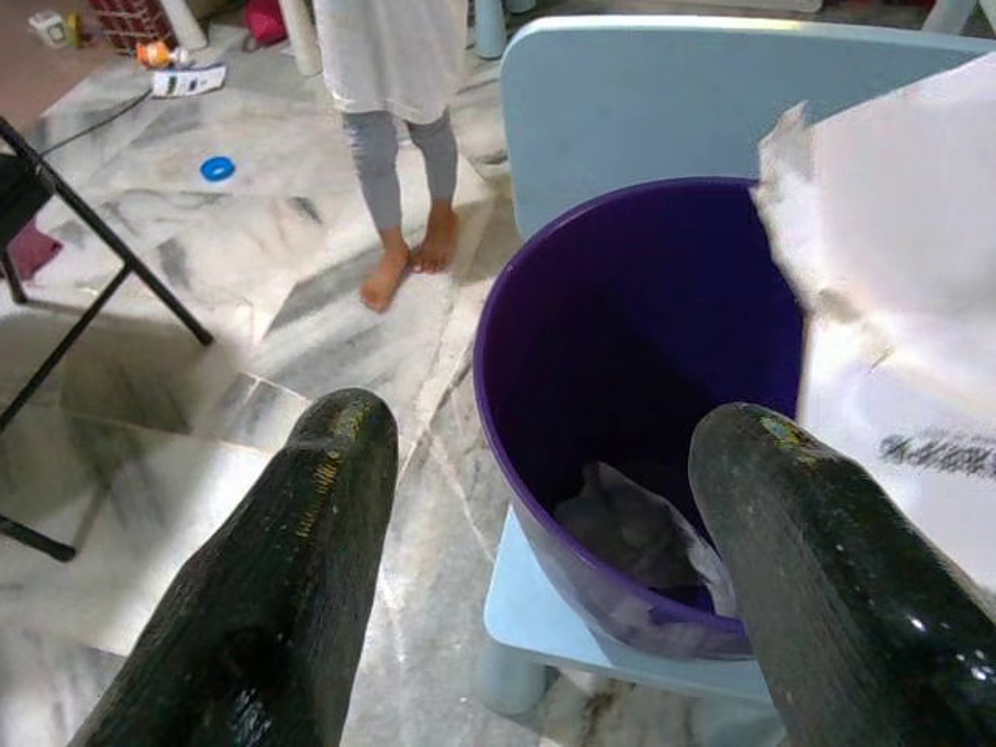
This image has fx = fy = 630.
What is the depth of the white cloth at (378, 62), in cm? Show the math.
Actual size: about 19.8 cm
Edge pixels: (324, 62), (461, 62)
Size in pixels = 461 - 324 = 137 px
Distance from the camera = focal length * actual size / size in pixels = 630 * 19.8 / 137 = 91.1 cm
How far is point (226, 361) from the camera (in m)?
1.086
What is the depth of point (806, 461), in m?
0.075
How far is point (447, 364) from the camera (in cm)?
105.4
